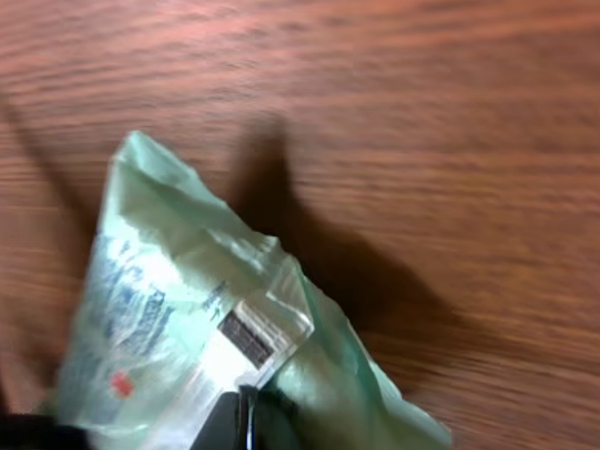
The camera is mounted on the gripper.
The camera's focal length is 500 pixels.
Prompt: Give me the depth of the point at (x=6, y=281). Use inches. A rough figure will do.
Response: 7 inches

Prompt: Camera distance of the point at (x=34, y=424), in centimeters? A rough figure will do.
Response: 14 centimeters

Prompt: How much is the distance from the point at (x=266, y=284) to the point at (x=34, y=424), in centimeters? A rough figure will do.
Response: 10 centimeters

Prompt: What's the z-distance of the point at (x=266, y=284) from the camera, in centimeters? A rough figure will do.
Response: 9 centimeters

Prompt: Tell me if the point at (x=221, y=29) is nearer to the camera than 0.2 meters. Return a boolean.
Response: True

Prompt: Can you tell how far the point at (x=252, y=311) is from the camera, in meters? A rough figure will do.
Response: 0.09 meters

